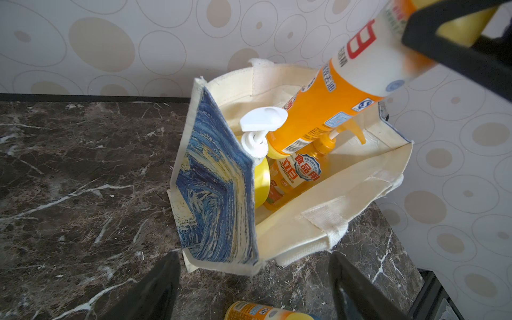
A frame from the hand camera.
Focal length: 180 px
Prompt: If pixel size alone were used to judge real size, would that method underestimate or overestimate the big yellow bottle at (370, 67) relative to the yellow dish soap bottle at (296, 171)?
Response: overestimate

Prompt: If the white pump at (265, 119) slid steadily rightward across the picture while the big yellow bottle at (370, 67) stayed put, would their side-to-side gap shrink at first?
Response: yes

